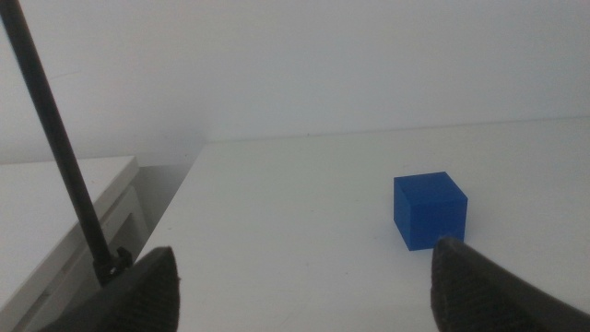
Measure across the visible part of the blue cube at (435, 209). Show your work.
Real size ≈ 6.9 cm
Opposite edges: (394, 215), (465, 206)
Apparent size = √((465 − 394)² + (215 − 206)²) = 72 px
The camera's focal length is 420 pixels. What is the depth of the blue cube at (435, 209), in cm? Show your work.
Depth = focal length × real size / apparent size = 420 × 6.9 / 72 = 40.2 cm
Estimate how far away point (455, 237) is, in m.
0.380
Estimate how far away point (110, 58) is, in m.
0.611
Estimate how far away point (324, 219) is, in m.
0.448
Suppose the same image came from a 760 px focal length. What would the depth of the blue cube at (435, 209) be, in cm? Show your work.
Depth = focal length × real size / apparent size = 760 × 6.9 / 72 = 72.8 cm
